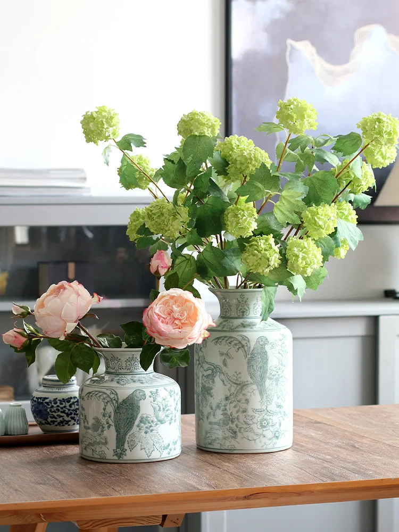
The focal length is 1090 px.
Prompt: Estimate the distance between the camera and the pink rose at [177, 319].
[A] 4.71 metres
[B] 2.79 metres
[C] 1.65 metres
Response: [C] 1.65 metres

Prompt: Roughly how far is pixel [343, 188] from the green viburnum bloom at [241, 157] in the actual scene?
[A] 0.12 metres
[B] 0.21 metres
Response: [B] 0.21 metres

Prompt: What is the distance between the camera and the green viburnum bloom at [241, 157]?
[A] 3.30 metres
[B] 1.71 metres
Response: [B] 1.71 metres

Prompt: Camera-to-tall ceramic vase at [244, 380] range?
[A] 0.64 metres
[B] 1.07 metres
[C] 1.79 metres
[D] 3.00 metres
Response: [C] 1.79 metres

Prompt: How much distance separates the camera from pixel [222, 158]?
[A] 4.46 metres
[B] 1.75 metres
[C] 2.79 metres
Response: [B] 1.75 metres

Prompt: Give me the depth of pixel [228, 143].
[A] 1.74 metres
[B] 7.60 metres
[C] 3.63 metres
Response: [A] 1.74 metres

